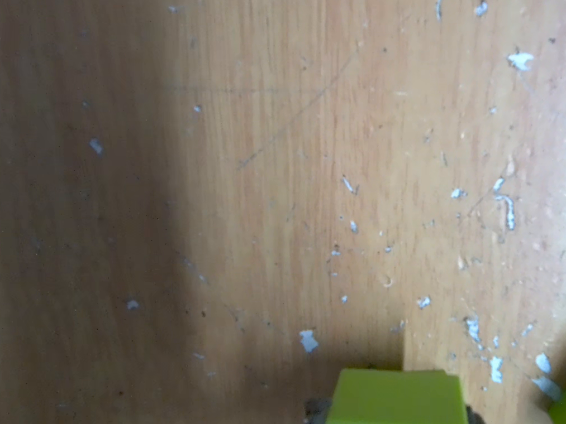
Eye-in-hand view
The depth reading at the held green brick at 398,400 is 8.1 cm.
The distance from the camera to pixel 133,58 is 11.8 cm.
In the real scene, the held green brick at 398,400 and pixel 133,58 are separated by 10.8 cm, point to point.
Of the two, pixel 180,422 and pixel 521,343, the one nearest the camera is pixel 521,343.
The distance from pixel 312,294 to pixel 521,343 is 6.7 cm.
